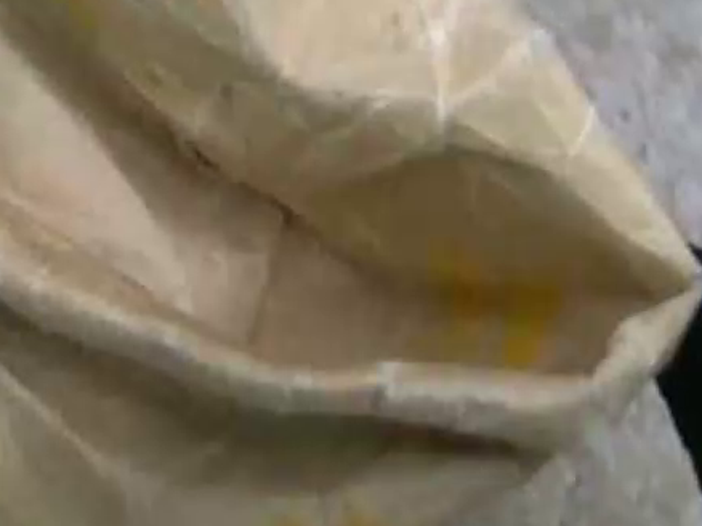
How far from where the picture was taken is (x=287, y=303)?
0.12m

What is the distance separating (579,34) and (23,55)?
122 mm

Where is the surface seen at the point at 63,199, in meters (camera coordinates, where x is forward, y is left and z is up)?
(0.107, 0.041, 0.007)

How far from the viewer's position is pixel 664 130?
0.613 feet

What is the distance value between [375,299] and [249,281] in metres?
0.02

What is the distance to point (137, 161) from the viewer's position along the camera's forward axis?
111 millimetres

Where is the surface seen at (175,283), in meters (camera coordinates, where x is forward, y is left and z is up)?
(0.113, 0.026, -0.002)

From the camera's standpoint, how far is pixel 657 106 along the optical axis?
187 mm

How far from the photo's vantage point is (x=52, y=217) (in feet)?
0.35

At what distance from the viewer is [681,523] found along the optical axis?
16.2 centimetres

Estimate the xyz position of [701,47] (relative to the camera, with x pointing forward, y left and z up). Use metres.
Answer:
(0.199, -0.079, 0.038)

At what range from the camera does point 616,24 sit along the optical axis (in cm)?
18.7

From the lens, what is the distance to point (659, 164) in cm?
18.4

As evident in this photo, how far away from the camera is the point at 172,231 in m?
0.11
